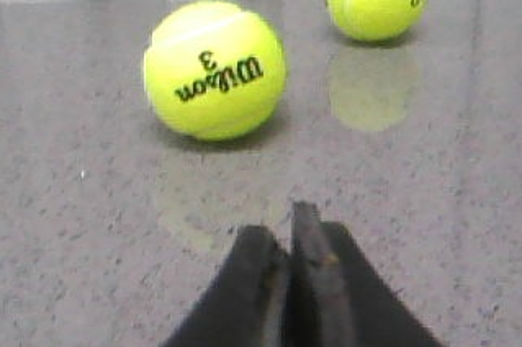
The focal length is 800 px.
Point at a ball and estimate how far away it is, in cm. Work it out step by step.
Position in the image: (213, 71)
Opposite edges: (143, 79), (285, 61)
Size in the image = sqrt((285 - 143)^2 + (79 - 61)^2) = 143 px
Real size: about 7.0 cm
Distance = focal length * real size / size in the image = 800 * 7.0 / 143 = 39.2 cm
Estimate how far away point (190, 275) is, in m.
0.29
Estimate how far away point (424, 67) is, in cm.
50.4
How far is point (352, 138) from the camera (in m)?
0.41
